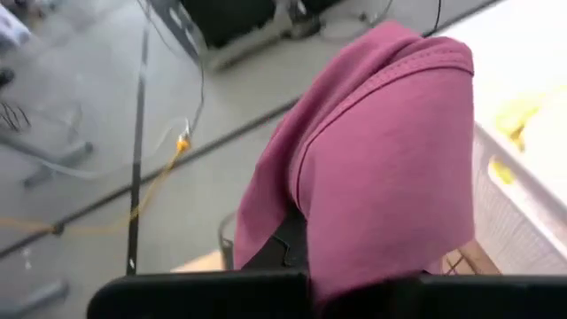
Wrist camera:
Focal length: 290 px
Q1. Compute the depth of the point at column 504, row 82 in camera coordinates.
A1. 30 cm

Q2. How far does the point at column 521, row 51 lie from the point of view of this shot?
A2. 28 cm

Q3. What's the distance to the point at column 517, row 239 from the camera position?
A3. 23 cm

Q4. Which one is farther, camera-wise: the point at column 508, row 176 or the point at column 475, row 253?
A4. The point at column 475, row 253

